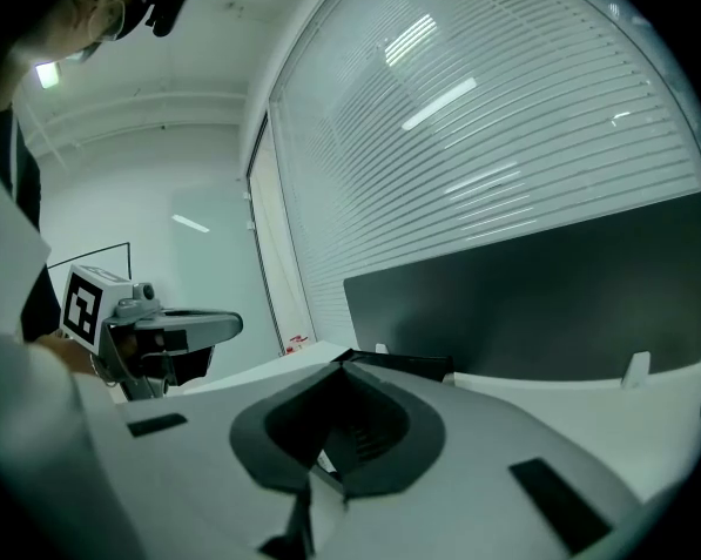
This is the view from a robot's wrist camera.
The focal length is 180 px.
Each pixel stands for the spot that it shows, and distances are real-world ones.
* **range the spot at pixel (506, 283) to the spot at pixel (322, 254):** 581 millimeters.
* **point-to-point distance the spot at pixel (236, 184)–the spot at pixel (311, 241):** 1557 millimeters.
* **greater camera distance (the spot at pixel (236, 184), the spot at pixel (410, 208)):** The spot at pixel (236, 184).
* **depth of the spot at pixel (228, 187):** 1484 millimeters.
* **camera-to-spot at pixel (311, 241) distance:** 719 millimeters.
